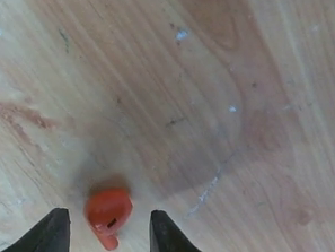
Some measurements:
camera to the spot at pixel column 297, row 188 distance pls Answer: approximately 158 millimetres
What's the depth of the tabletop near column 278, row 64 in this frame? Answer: approximately 124 millimetres
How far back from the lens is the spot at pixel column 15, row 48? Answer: approximately 112 millimetres
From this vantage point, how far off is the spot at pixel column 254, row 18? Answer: approximately 114 millimetres
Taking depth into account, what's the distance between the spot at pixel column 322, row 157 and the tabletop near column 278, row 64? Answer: approximately 42 millimetres
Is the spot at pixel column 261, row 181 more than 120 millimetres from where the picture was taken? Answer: yep
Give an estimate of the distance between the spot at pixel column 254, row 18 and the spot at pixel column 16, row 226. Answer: approximately 111 millimetres
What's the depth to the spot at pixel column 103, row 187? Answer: approximately 149 millimetres
